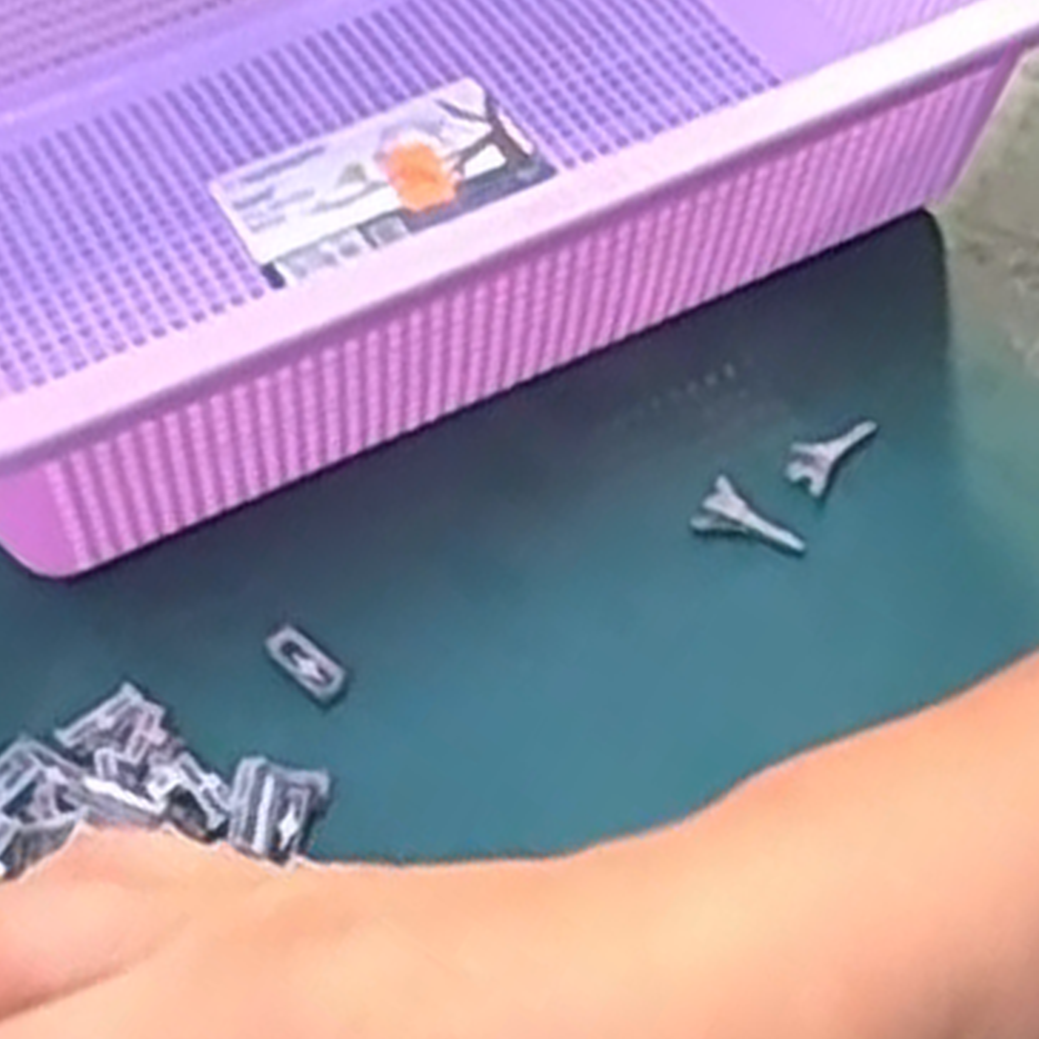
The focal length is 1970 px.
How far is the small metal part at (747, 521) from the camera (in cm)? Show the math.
Opposite edges: (712, 482), (802, 556)
Actual span ≈ 2.2 cm
Span in pixels = √((802 - 712)² + (556 - 482)²) = 117 px
Depth = focal length × actual span / span in pixels = 1970 × 2.2 / 117 = 37.0 cm
